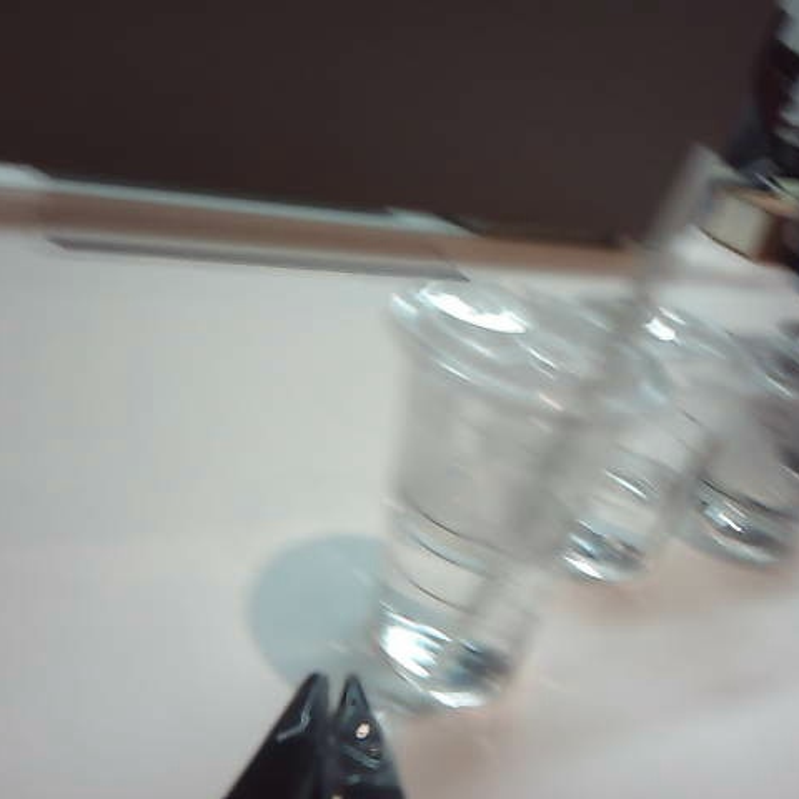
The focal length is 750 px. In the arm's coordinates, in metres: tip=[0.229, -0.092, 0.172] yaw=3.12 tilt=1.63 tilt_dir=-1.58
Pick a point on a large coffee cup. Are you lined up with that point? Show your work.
Large coffee cup: pixel (480, 483)
Going straight down, the gripper lands: below the image
Error right in the image ~ 0.045 m
Error up in the image ~ 0.156 m
Image right, in the arm's axes = (cos(yaw), sin(yaw)) = (cos(3.12), sin(3.12)) = (-1.000, 0.022)
Image up, in the arm's axes = (-sin(yaw), cos(yaw)) = (-0.022, -1.000)
Move = error right * image right + error up * image up = 0.045 * (-1.000, 0.022) + 0.156 * (-0.022, -1.000) = (-0.048, -0.155) m
Goal = tip + move = (0.229, -0.092) + (-0.048, -0.155) = (0.181, -0.247) m
Length of the move = sqrt((-0.048)**2 + (-0.155)**2) = 0.162 m
Lined up (within 0.02 m)? 0.162 >= 0.02, so no
